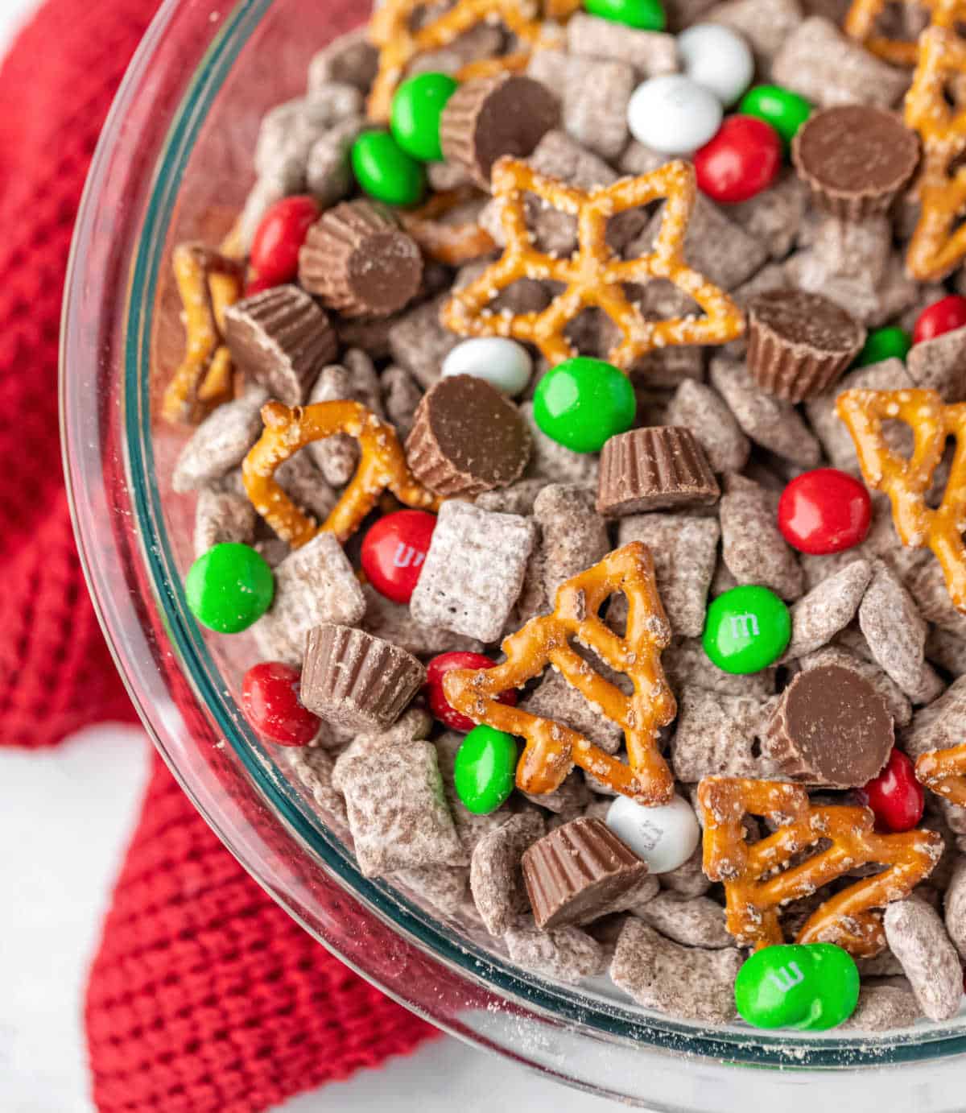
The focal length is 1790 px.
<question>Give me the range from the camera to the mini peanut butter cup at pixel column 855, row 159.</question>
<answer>10 in.</answer>
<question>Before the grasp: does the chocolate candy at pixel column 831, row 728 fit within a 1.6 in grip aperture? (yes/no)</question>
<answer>Yes.</answer>
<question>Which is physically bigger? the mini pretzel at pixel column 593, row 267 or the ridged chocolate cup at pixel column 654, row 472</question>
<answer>The mini pretzel.</answer>
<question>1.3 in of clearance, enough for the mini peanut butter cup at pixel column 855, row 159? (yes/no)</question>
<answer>Yes.</answer>
